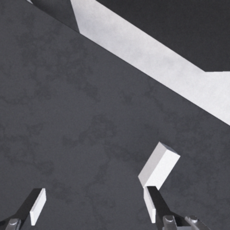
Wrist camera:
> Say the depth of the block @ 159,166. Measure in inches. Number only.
16.0
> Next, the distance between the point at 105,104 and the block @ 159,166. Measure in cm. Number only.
17.2
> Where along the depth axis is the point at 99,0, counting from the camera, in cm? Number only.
114.3
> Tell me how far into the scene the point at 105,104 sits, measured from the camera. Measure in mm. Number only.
413
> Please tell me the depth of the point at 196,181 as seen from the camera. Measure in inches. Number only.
18.8
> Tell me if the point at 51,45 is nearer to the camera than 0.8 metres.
yep
